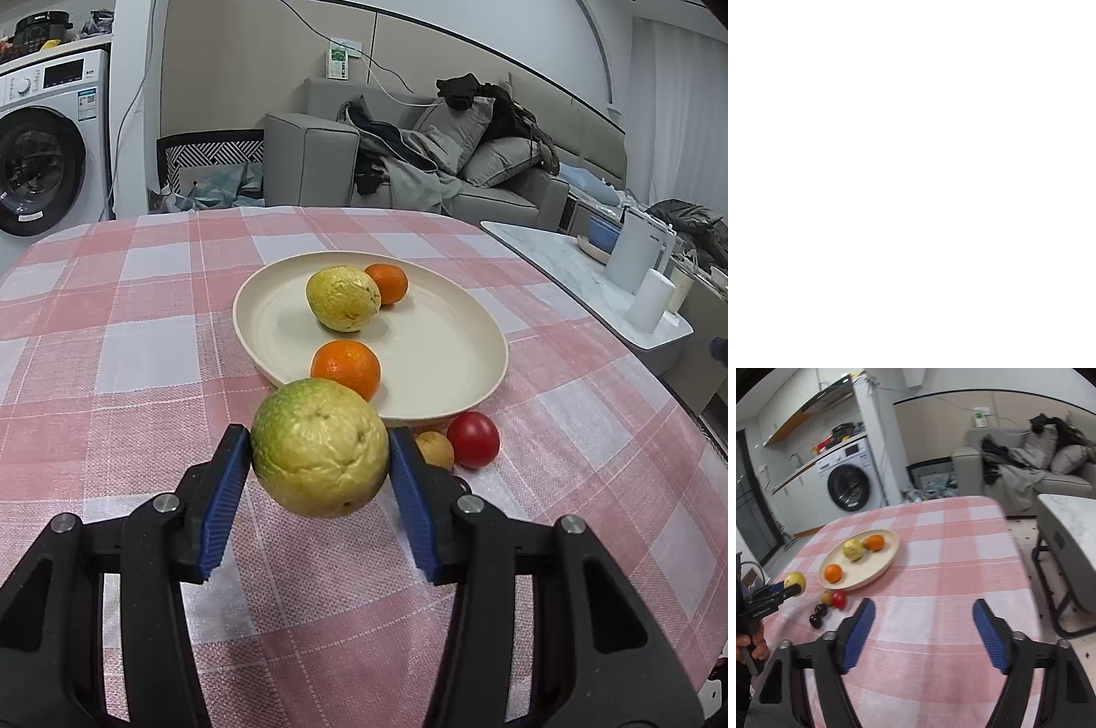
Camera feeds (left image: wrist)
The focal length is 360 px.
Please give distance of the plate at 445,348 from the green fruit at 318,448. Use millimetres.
roughly 193 mm
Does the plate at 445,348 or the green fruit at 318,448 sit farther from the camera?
The plate, by depth.
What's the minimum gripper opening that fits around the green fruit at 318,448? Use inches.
Roughly 1.7 in.
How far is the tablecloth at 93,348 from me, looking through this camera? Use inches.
8.9 in.
